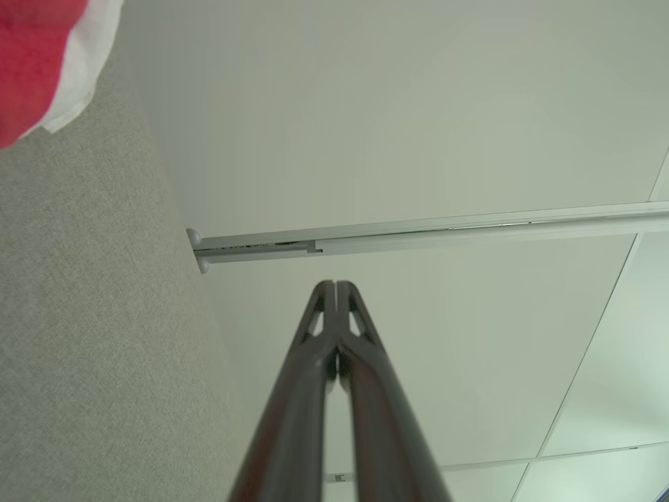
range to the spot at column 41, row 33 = 121 millimeters
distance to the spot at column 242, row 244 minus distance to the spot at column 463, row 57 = 156 millimeters
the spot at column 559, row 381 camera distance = 1049 millimeters
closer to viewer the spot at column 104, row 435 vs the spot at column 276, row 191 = The spot at column 104, row 435
